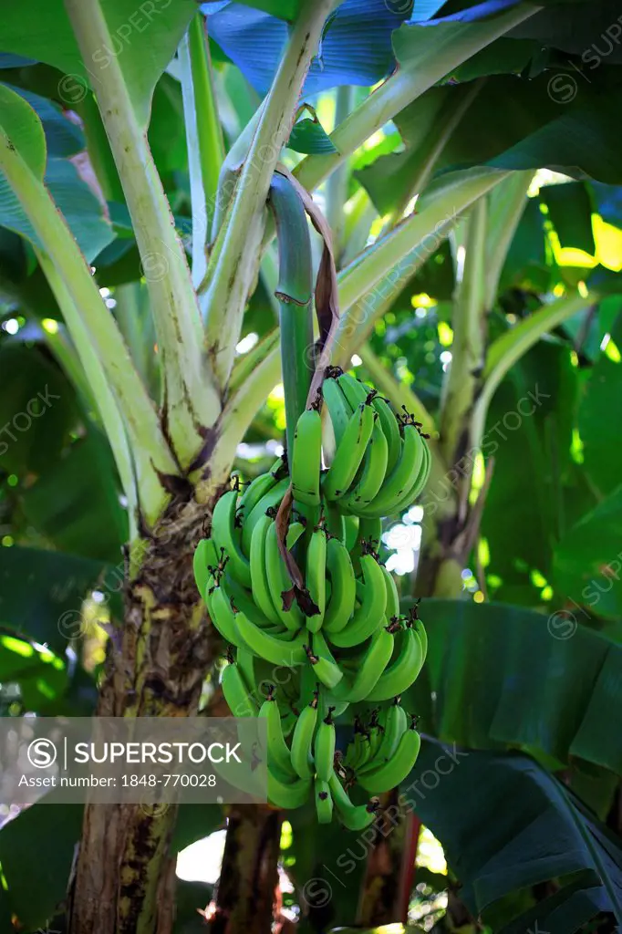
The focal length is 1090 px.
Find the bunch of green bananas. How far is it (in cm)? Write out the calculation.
Pixel: (321, 617)
Edges: (321, 819), (333, 371)
Apparent size = sqrt((333 - 321)^2 + (819 - 371)^2) = 448 px
Actual size ≈ 71.8 cm
Distance = focal length * actual size / apparent size = 1090 * 71.8 / 448 = 174.7 cm
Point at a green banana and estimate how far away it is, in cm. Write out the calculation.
Pixel: (316, 576)
Edges: (316, 631), (317, 526)
Apparent size = sqrt((317 - 316)^2 + (631 - 526)^2) = 105 px
Actual size ≈ 15.9 cm
Distance = focal length * actual size / apparent size = 1090 * 15.9 / 105 = 165.1 cm
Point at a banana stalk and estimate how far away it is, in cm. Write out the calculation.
Pixel: (295, 298)
Edges: (277, 171), (292, 450)
Apparent size = sqrt((292 - 277)^2 + (450 - 171)^2) = 279 px
Actual size ≈ 44.8 cm
Distance = focal length * actual size / apparent size = 1090 * 44.8 / 279 = 175.0 cm
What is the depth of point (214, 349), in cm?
226.5
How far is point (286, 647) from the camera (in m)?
1.70
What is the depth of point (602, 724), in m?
2.37
